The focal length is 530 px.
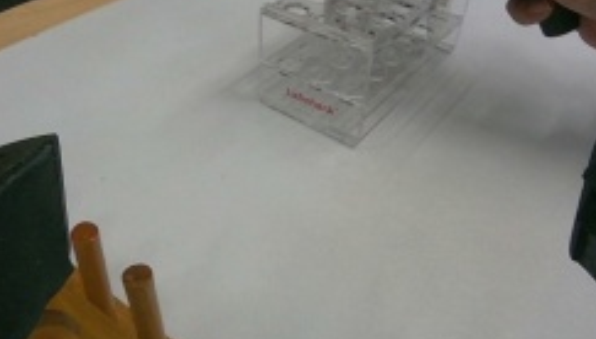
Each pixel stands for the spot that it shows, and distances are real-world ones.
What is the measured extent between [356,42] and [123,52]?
0.200 m

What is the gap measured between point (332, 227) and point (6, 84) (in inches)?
10.13

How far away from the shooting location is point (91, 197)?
0.295 metres

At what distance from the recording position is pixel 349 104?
0.334m

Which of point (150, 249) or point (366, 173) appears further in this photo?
point (366, 173)

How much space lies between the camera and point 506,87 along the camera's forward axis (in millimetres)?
402

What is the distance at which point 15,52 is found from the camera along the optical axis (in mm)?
398

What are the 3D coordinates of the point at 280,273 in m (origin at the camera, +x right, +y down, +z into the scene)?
(-0.009, 0.052, 0.268)

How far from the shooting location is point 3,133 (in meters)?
0.329

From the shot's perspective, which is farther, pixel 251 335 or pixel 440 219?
pixel 440 219

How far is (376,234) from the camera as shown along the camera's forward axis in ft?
0.956

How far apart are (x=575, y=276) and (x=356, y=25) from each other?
0.588 ft

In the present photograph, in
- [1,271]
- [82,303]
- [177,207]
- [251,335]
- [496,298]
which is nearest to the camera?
[1,271]

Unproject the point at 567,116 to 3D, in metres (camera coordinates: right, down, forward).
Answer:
(0.188, -0.037, 0.380)

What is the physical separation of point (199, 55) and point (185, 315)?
0.748 ft

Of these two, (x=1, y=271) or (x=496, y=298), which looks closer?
(x=1, y=271)

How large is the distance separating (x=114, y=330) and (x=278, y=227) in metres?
0.149

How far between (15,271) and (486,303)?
0.237m

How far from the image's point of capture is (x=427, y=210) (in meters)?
0.307

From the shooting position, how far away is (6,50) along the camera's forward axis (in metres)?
0.399

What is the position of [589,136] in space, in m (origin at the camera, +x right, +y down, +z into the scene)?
(0.195, -0.023, 0.365)

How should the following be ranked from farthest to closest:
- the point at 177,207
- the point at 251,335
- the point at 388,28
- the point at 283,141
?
1. the point at 283,141
2. the point at 388,28
3. the point at 177,207
4. the point at 251,335

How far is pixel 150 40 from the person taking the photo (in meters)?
0.422
